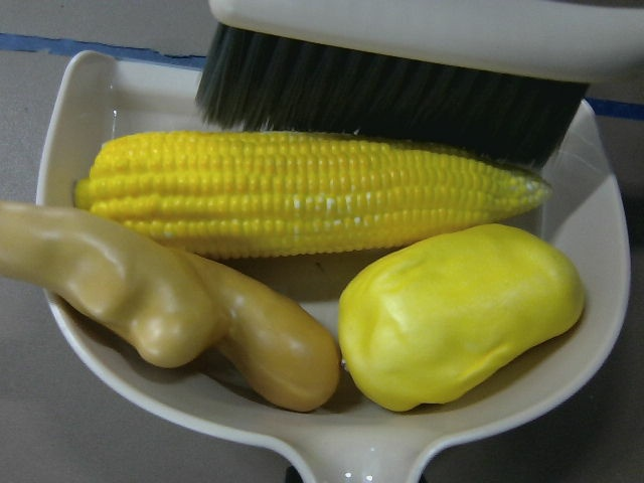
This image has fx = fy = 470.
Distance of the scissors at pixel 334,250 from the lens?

Not in view.

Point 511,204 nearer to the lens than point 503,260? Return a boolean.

False

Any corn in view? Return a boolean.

True

